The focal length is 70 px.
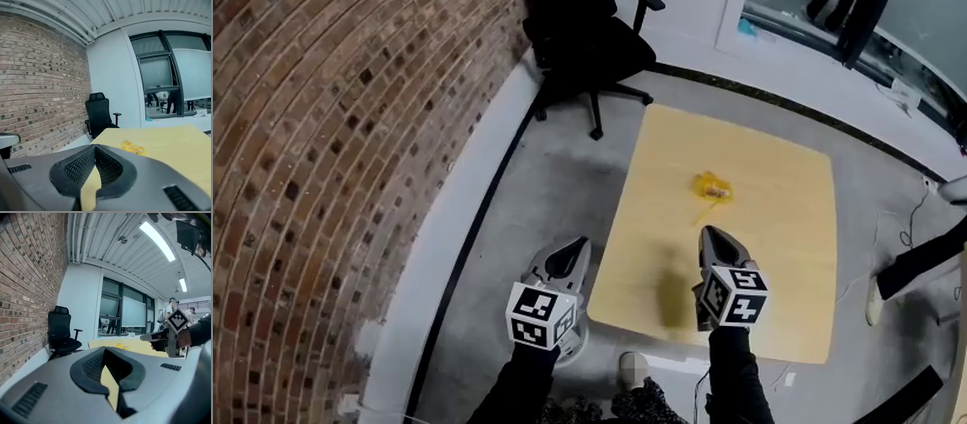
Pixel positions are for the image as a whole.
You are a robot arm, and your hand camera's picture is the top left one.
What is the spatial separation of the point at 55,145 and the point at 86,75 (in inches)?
62.32

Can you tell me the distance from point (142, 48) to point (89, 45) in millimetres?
1445

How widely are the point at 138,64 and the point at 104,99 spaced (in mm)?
1203

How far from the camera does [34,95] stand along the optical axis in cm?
61.2

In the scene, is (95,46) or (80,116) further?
(95,46)

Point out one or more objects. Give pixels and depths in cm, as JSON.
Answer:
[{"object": "wrapper", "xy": [133, 148], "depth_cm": 23.2}]

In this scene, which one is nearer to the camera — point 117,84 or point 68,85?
point 68,85

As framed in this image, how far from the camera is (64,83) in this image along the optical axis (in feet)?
3.462

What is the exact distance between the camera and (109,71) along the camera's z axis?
1581mm

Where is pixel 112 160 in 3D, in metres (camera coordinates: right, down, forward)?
(0.009, 0.057, 0.065)

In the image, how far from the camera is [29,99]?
562 mm

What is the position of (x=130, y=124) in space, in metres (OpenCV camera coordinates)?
(0.546, 0.400, 1.524)

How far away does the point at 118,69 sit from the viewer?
59.27 inches

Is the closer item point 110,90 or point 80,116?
point 80,116

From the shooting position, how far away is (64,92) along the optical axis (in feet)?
3.427

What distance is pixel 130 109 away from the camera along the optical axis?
4.933ft

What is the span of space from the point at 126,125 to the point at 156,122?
66.7cm

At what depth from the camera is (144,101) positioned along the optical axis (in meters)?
1.378
